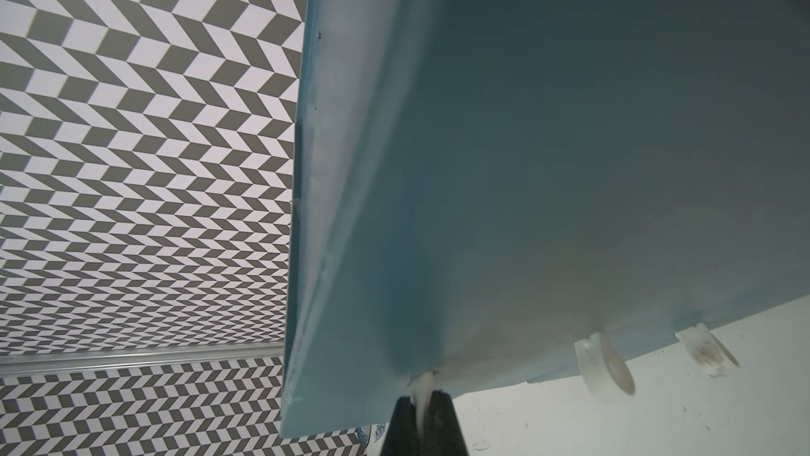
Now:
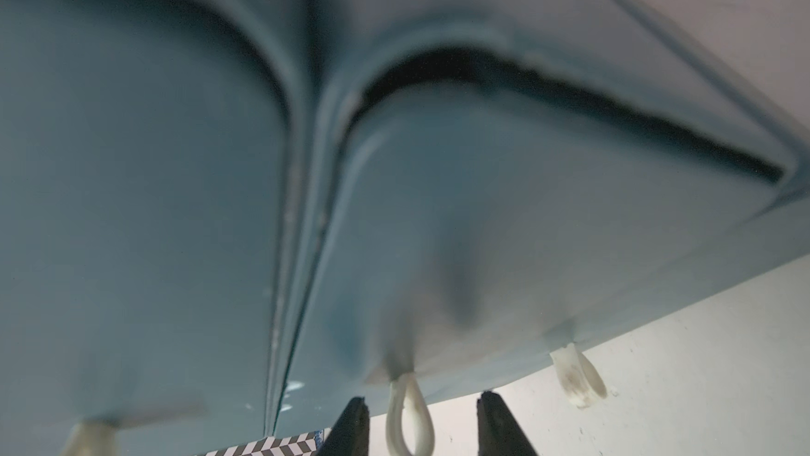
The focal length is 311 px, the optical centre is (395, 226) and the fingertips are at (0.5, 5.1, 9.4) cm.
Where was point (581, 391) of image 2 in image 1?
[715, 361]
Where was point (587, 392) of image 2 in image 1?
[722, 362]
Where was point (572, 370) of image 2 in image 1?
[705, 344]
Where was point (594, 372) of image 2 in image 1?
[723, 347]
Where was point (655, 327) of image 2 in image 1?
[799, 306]
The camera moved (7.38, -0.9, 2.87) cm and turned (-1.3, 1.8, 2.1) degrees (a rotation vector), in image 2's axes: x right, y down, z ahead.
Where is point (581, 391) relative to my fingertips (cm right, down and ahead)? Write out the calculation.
In image 1: (715, 361)
Lens distortion: small
Corrected for the turn = (715, 361) rotated by (1.3, -1.8, -2.1) degrees = (697, 338)
Disparity in x = 697 - 581 = 116 px
Pixels from centre = 697 - 395 = 302 px
Depth = (focal length * move right - pixels from centre * move ahead) / disparity = (311 * 7.38 - 302 * 2.87) / 116 = (2295.18 - 866.74) / 116 = 1428.44 / 116 = 12.3 cm
Right of the camera: about 7.3 cm
Down from the camera: about 6.1 cm
From the fingertips = (right, down, depth) - fingertips = (7.3, 6.1, 12.3) - (0.5, 5.1, 9.4) = (6.8, 1.0, 2.9) cm
Would the fingertips close on that exact spot? no
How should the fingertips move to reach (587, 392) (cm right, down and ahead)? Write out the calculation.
In image 1: (722, 362)
Lens distortion: small
Corrected for the turn = (722, 362) rotated by (1.3, -1.8, -2.1) degrees = (704, 338)
Disparity in x = 704 - 587 = 117 px
Pixels from centre = 704 - 395 = 309 px
Depth = (focal length * move right - pixels from centre * move ahead) / disparity = (311 * 7.38 - 309 * 2.87) / 117 = (2295.18 - 886.83) / 117 = 1408.35 / 117 = 12.0 cm
Right of the camera: about 7.3 cm
Down from the camera: about 6.0 cm
From the fingertips = (right, down, depth) - fingertips = (7.3, 6.0, 12.0) - (0.5, 5.1, 9.4) = (6.8, 0.9, 2.6) cm
Would the fingertips close on that exact spot? no
